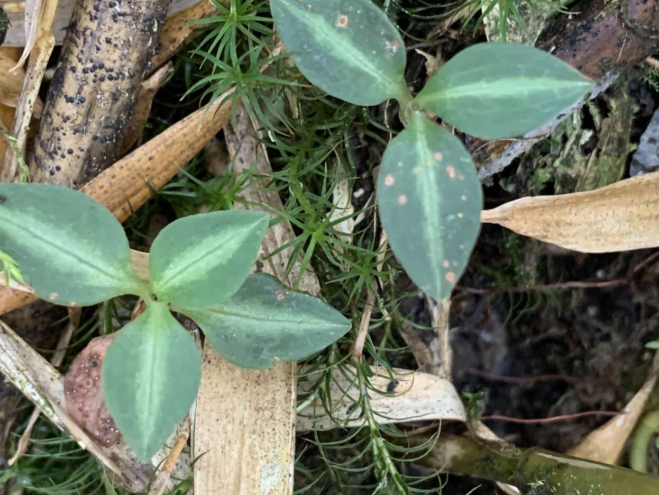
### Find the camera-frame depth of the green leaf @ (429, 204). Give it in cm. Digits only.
15.0

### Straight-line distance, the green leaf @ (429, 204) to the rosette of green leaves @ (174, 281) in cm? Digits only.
4.4

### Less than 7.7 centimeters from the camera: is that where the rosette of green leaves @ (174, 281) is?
no

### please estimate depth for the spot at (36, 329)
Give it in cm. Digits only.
19.6

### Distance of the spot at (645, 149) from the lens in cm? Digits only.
20.2

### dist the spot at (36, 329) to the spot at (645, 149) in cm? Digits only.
13.3

